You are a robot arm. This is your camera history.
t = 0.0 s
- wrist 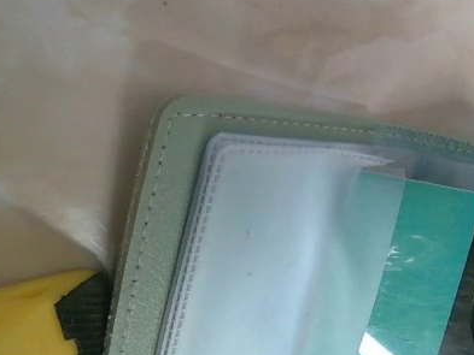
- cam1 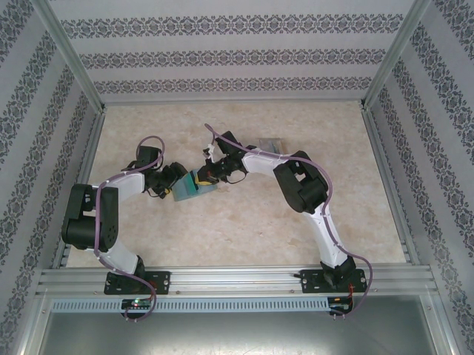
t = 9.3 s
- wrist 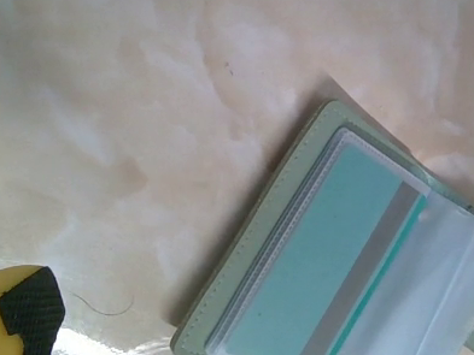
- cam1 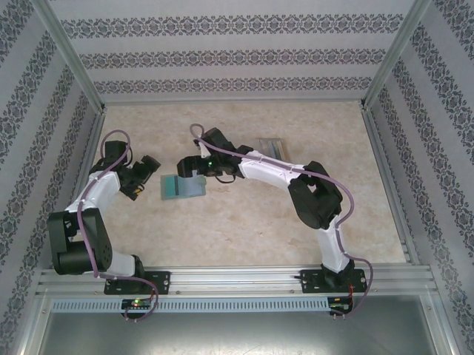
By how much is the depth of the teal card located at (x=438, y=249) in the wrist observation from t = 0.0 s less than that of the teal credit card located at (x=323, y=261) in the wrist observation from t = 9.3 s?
2.1 inches

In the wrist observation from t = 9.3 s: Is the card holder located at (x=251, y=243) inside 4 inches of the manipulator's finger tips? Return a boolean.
True

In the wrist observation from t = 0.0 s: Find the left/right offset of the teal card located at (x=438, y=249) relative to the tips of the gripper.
1.6 inches right

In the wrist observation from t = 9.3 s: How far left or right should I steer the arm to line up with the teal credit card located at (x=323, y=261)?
0.5 inches right

